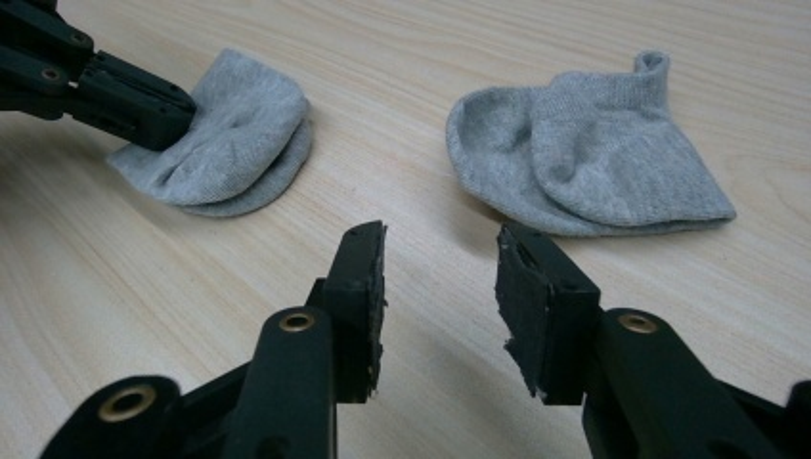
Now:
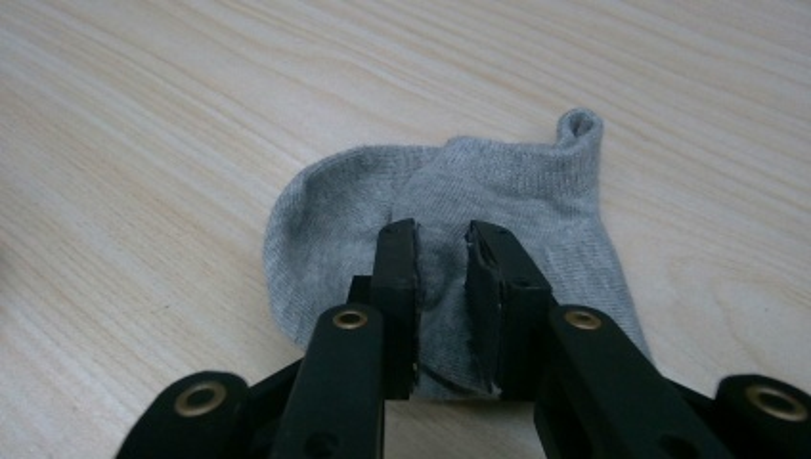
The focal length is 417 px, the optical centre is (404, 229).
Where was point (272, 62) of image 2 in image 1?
[406, 47]
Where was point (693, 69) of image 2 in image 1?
[741, 33]
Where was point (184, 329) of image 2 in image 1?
[367, 203]
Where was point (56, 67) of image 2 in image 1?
[257, 58]
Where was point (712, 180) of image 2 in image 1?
[761, 106]
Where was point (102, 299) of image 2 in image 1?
[309, 187]
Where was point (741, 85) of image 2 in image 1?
[785, 41]
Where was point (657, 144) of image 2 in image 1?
[711, 84]
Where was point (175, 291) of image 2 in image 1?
[358, 182]
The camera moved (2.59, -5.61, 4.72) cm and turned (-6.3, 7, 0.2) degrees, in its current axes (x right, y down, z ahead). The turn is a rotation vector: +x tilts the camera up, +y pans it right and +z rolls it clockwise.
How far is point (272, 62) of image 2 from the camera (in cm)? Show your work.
In image 1: (406, 47)
Lens distortion: small
With the camera's turn undone = (406, 47) rotated by (6.3, -7, -0.2) degrees = (353, -12)
Parallax in x = 353 - 272 = 81 px
Pixels from centre = 353 - 404 = -51 px
Depth = (focal length * move right - pixels from centre * move ahead) / parallax = (417 * 2.59 - (-51) * 4.72) / 81 = (1080.03 - (-240.72)) / 81 = 1320.75 / 81 = 16.3 cm
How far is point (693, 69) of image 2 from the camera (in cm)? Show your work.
In image 1: (741, 33)
Lens distortion: small
With the camera's turn undone = (741, 33) rotated by (6.3, -7, -0.2) degrees = (679, -7)
Parallax in y = -7 - 69 = -76 px
Pixels from centre = -7 - 229 = -236 px
Depth = (focal length * move down - pixels from centre * move ahead) / parallax = (417 * (-5.61) - (-236) * 4.72) / (-76) = (-2339.37 - (-1113.92)) / (-76) = -1225.45 / (-76) = 16.1 cm
